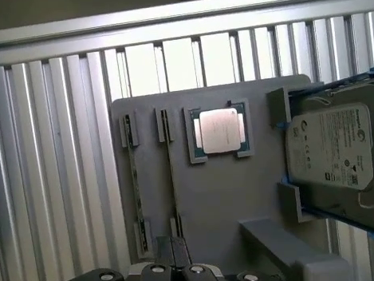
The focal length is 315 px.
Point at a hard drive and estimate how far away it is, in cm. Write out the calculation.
Pixel: (339, 150)
Edges: (341, 87), (341, 218)
Size in pixels = 218 − 87 = 131 px
Actual size ≈ 10.0 cm
Distance = focal length × actual size / size in pixels = 315 × 10.0 / 131 = 24.0 cm
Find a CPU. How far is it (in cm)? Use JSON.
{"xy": [219, 131], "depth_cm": 30.9}
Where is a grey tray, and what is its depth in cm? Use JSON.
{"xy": [223, 211], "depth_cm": 32.7}
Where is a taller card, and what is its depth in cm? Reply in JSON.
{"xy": [133, 178], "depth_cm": 31.9}
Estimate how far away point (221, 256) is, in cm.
32.9
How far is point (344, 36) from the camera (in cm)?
32.7
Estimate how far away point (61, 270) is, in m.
0.338
